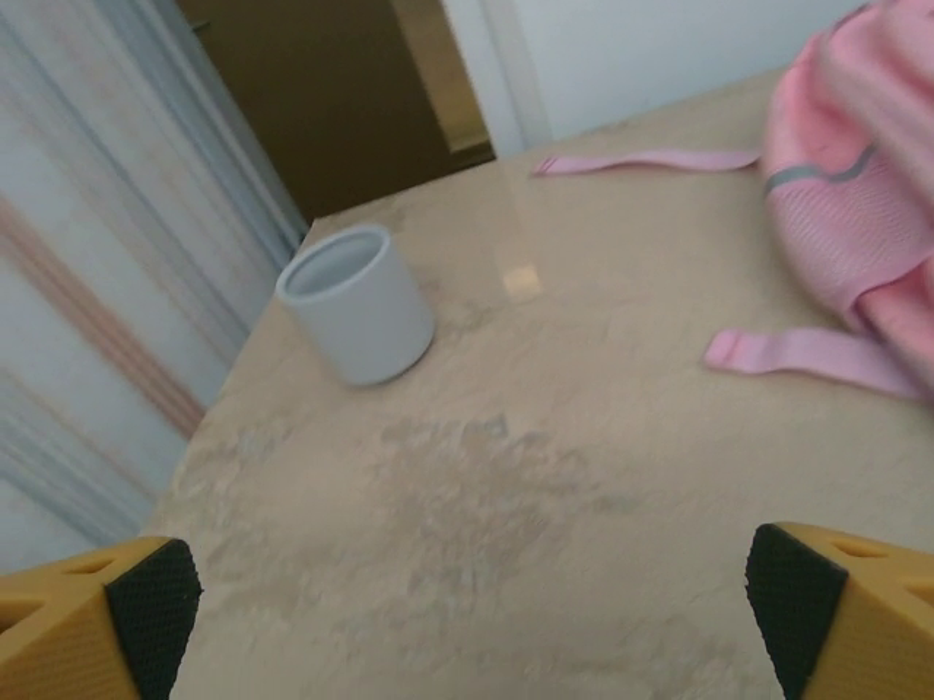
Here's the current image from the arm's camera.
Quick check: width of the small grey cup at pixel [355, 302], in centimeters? roughly 6.6 centimeters
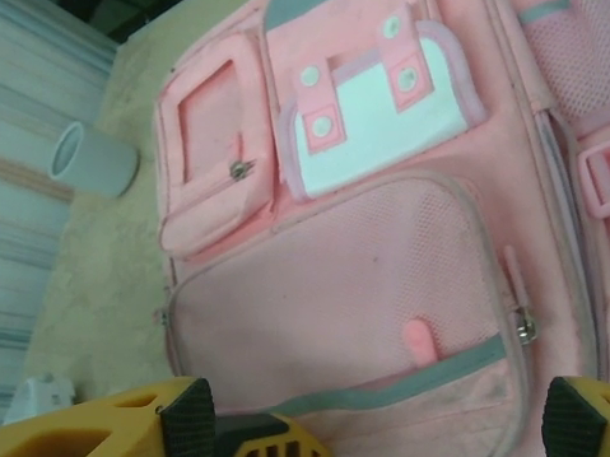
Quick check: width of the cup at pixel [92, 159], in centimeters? roughly 9.5 centimeters
